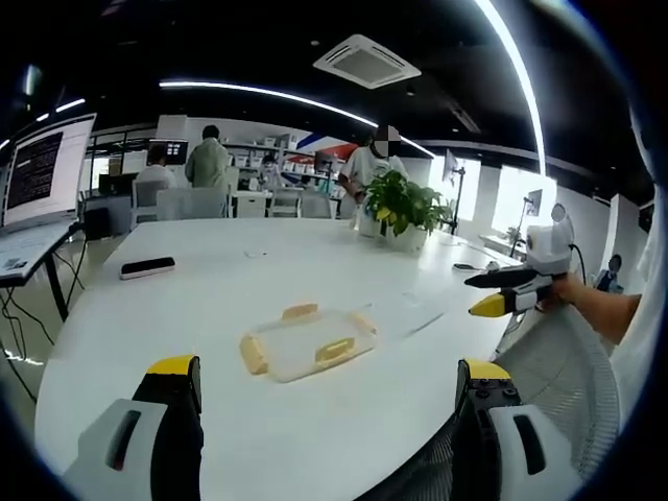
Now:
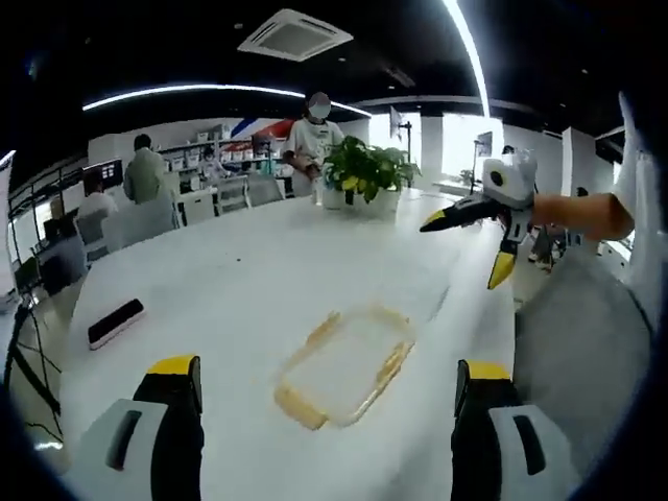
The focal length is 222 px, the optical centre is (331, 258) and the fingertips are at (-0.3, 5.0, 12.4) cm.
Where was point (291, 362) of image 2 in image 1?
[264, 326]
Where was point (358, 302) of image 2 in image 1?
[341, 306]
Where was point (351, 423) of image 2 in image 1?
[285, 381]
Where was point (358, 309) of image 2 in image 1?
[337, 311]
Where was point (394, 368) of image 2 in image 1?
[338, 357]
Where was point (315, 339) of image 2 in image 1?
[290, 317]
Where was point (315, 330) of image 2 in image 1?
[291, 308]
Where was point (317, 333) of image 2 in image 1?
[292, 312]
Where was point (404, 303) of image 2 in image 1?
[380, 320]
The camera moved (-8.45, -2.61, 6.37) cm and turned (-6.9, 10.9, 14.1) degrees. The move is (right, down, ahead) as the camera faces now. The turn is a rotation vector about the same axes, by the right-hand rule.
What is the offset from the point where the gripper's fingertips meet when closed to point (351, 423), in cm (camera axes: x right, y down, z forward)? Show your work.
In image 1: (285, 381)
Lens distortion: too large to triangulate
Estimated depth ≈ 16.7 cm
Right of the camera ≈ 1.9 cm
Down from the camera ≈ 15.7 cm
From the fingertips = (right, down, depth) - fingertips = (1.9, 15.7, 16.7) - (-0.3, 5.0, 12.4) = (2.2, 10.7, 4.3) cm
Between the fingers? no
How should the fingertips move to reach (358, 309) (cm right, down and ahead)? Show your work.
In image 1: (337, 311)
Lens distortion: small
Corrected for the turn = (337, 311) rotated by (6.9, -10.9, -14.1) degrees = (305, 286)
Parallax in x = 305 - 358 = -53 px
Pixels from centre = 305 - 331 = -26 px
Depth = (focal length * move right - pixels from centre * move ahead) / parallax = (222 * (-8.45) - (-26) * 6.37) / (-53) = (-1875.9 - (-165.62)) / (-53) = -1710.28 / (-53) = 32.3 cm
Right of the camera ≈ 4.1 cm
Down from the camera ≈ 7.6 cm
From the fingertips = (right, down, depth) - fingertips = (4.1, 7.6, 32.3) - (-0.3, 5.0, 12.4) = (4.4, 2.6, 19.9) cm
Between the fingers? no
